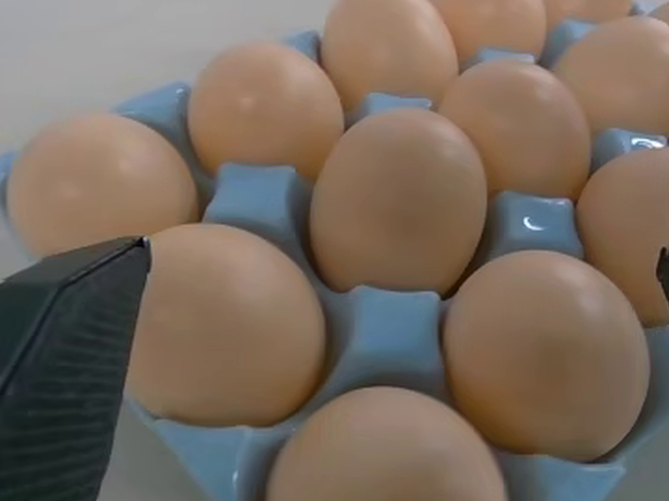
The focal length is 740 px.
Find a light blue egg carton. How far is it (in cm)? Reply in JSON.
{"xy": [385, 333], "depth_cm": 14.0}
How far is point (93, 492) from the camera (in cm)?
7.9
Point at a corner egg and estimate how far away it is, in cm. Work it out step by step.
Position in the image: (97, 179)
Edge pixels: (6, 197), (182, 161)
Apparent size = √((182 − 6)² + (197 − 161)²) = 180 px
True size ≈ 3.7 cm
Depth = focal length × true size / apparent size = 740 × 3.7 / 180 = 15.2 cm
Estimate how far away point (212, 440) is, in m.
0.12
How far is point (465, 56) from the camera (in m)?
0.22
